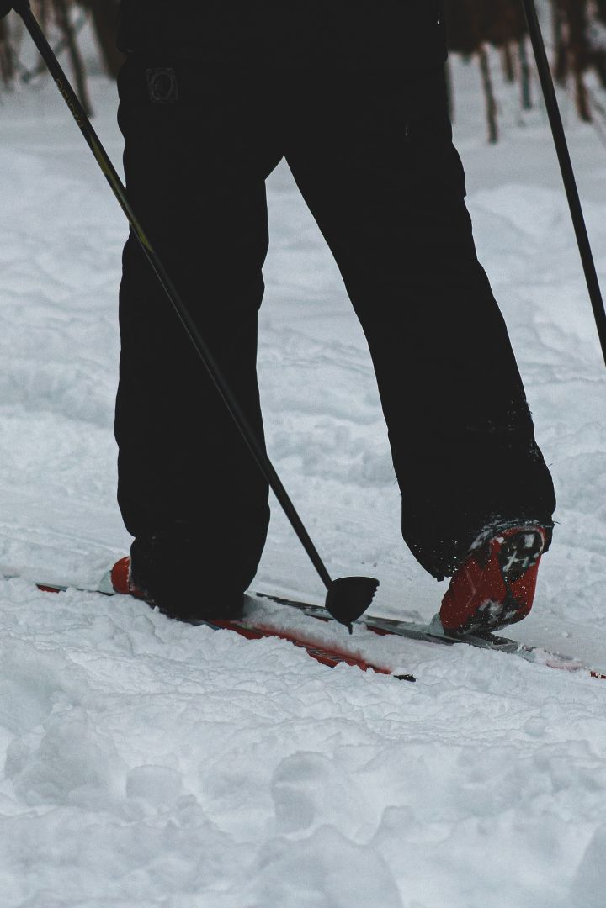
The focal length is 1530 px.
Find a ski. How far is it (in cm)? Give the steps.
Location: (262, 633)
Edge pixels: (3, 575), (414, 680)
Apparent size = √((414 - 3)² + (680 - 575)²) = 424 px
Physical size ≈ 80.8 cm
Depth = focal length × physical size / apparent size = 1530 × 80.8 / 424 = 291.6 cm
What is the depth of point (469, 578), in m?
2.75
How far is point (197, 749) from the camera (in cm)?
231.6
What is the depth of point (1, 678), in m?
2.49
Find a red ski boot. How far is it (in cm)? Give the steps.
Location: (179, 598)
Edge pixels: (111, 579), (241, 615)
Apparent size = √((241 - 111)² + (615 - 579)²) = 135 px
Physical size ≈ 26.4 cm
Depth = focal length × physical size / apparent size = 1530 × 26.4 / 135 = 299.2 cm
